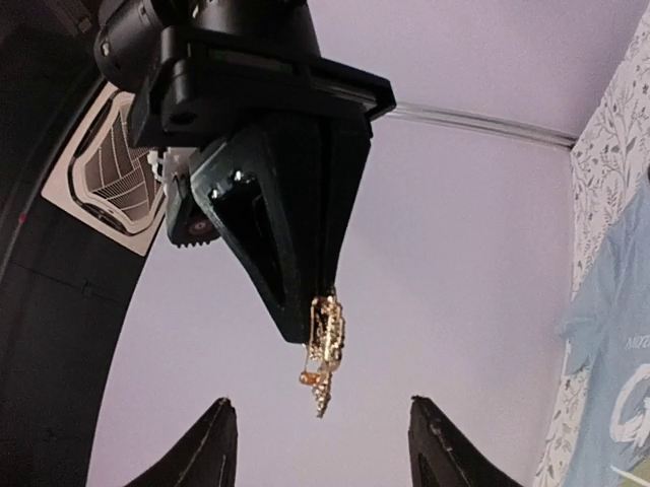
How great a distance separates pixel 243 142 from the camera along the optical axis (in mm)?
105

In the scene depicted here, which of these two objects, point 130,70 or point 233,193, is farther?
point 130,70

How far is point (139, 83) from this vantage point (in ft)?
0.562

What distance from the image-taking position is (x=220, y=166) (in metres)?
0.120

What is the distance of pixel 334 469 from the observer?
541 mm

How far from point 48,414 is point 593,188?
267.4 cm

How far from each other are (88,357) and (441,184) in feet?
7.070

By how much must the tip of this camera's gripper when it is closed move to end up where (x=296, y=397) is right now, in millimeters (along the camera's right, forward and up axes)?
(-49, 516, -248)

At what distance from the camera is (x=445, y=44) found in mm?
576

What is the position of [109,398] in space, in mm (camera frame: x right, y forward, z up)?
(-523, 682, -392)

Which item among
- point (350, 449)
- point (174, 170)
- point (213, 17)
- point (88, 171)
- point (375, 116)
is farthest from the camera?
point (88, 171)

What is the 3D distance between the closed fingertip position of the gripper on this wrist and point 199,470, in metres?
0.042

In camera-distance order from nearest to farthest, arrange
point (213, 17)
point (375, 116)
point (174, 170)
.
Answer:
point (213, 17) → point (375, 116) → point (174, 170)

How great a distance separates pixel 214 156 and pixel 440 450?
11.6 centimetres

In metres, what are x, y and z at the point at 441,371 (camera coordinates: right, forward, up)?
(0.216, 0.569, -0.240)

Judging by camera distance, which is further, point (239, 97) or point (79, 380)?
point (79, 380)

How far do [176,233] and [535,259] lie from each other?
2.149 feet

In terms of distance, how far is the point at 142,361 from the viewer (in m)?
0.703

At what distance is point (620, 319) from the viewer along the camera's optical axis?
34.1 centimetres

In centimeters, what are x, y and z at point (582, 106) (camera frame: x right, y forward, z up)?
(55.7, 55.8, 28.4)

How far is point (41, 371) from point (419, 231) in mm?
2214

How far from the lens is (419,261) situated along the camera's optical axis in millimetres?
656

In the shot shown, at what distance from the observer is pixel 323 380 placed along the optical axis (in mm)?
108

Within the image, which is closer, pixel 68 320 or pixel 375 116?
pixel 375 116

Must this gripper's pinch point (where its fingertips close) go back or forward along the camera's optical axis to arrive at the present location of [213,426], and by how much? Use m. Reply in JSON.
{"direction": "back", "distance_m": 0.020}

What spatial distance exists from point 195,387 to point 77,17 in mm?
2550

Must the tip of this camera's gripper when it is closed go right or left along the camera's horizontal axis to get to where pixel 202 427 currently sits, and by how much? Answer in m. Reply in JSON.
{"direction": "left", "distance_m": 0.030}
